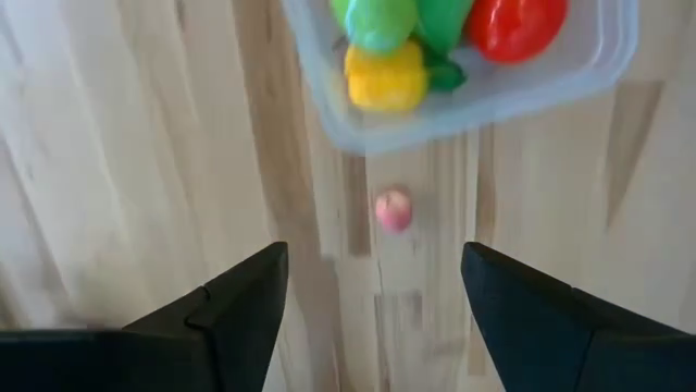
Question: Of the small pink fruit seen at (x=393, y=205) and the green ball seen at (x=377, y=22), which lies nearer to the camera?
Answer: The green ball sits closer.

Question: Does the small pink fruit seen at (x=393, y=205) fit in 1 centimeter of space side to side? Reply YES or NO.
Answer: NO

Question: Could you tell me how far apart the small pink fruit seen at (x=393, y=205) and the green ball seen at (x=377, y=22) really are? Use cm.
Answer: My estimate is 12.9 centimeters.

